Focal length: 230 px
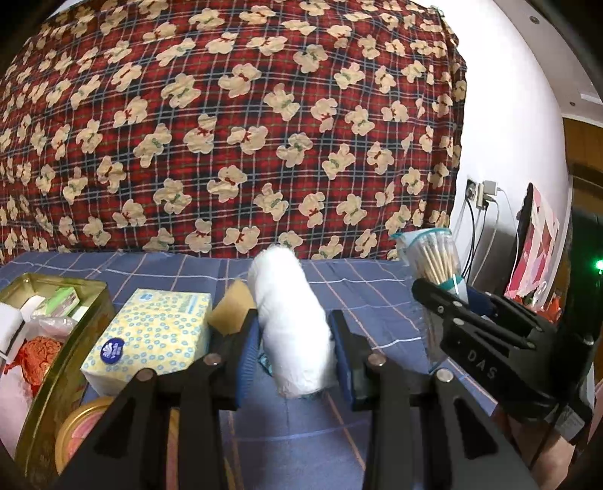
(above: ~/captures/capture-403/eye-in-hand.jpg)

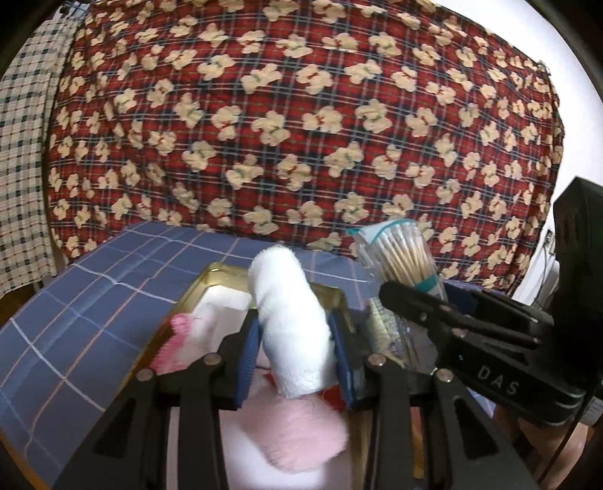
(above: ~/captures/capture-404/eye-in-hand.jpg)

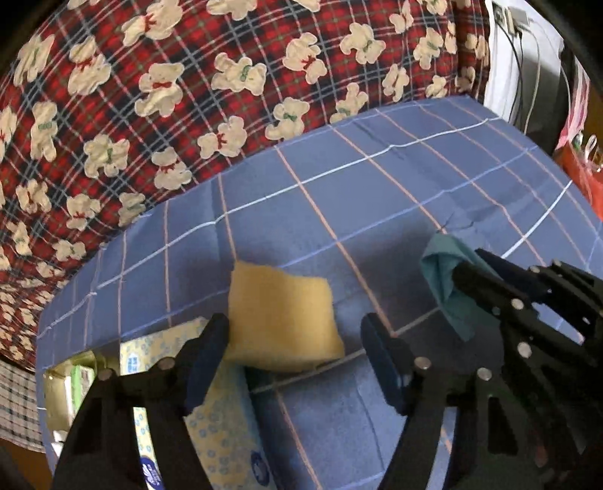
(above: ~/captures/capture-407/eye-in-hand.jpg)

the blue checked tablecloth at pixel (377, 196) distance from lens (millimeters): 211
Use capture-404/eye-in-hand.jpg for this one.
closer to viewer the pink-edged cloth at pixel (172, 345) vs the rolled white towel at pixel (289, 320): rolled white towel
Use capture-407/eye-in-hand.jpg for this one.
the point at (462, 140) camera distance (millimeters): 229
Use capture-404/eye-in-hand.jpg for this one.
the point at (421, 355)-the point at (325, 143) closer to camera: point at (421, 355)
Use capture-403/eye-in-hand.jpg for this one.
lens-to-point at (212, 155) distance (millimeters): 373
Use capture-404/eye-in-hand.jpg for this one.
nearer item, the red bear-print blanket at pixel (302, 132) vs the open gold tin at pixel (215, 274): open gold tin
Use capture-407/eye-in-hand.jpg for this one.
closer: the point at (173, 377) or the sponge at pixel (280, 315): point at (173, 377)
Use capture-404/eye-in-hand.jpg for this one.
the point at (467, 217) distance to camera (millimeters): 481
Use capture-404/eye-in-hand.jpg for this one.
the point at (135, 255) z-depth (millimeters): 365
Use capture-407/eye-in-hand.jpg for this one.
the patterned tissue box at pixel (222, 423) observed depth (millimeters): 95
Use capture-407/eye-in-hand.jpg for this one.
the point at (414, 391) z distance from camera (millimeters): 61
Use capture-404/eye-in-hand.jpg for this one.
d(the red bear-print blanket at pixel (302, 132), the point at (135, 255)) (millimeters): 398
